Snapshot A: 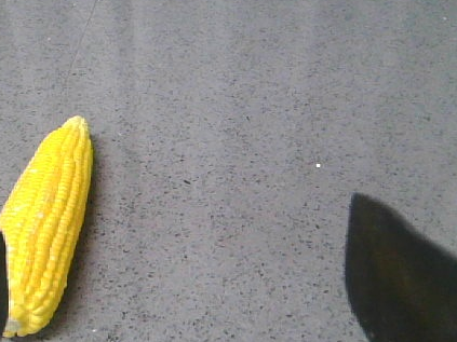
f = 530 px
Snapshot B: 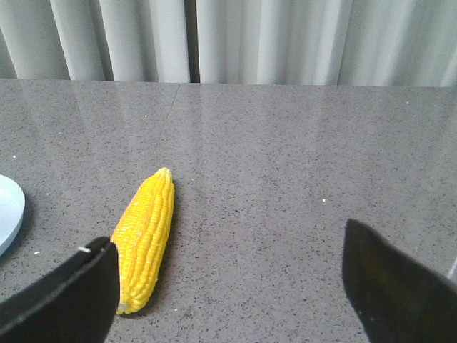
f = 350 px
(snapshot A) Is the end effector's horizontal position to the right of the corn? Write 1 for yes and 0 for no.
1
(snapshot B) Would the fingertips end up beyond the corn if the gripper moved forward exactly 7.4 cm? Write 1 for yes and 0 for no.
0
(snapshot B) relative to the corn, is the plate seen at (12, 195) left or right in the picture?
left
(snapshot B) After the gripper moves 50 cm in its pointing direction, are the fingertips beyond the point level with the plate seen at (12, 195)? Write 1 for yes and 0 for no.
1
